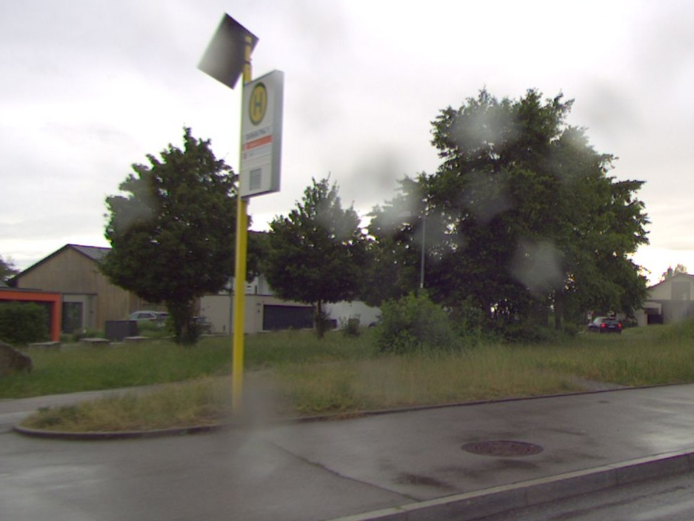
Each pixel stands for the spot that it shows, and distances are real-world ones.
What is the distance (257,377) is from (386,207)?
13.1 metres

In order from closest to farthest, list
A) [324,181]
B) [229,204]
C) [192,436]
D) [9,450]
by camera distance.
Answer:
[9,450]
[192,436]
[229,204]
[324,181]

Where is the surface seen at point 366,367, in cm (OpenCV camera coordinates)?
(32, 165, 1177)

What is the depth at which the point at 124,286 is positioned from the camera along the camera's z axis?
79.1 ft

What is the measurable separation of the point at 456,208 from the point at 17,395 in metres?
13.6

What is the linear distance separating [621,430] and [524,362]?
618cm

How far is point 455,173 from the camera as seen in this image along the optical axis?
20705mm

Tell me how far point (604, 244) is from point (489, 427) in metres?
23.0

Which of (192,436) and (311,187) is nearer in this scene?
(192,436)

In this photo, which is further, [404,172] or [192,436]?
[404,172]

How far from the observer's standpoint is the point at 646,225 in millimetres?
34304

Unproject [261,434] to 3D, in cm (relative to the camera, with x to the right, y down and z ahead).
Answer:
(-83, 167, 746)

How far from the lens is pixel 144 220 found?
74.9 feet

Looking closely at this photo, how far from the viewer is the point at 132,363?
53.7 feet

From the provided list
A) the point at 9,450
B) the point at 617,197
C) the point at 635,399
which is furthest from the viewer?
the point at 617,197

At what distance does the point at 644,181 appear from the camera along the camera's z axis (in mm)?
31613

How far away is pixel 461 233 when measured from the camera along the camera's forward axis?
2203cm

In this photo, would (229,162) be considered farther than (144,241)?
Yes

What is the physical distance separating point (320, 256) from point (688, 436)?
85.8 ft

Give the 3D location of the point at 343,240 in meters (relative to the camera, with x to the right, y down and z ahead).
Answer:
(-0.06, -0.84, 32.86)

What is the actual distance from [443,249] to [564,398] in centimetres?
1205

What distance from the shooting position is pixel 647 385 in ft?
37.9

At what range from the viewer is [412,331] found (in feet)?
51.0
